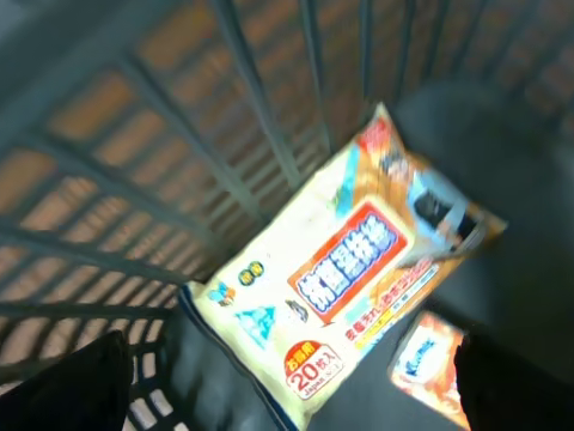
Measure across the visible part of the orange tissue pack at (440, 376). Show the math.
Actual size ≈ 5.1 cm
Endpoints: (423, 404), (462, 341)
Apparent size = √((462 − 423)² + (404 − 341)²) = 74 px
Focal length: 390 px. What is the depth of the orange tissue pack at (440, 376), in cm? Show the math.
Depth = focal length × actual size ÷ apparent size = 390 × 5.1 ÷ 74 = 26.9 cm
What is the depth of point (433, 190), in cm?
27.6
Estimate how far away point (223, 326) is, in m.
0.275
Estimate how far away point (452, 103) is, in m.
0.324
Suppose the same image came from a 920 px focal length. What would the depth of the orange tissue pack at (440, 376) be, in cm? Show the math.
Depth = focal length × actual size ÷ apparent size = 920 × 5.1 ÷ 74 = 63.4 cm
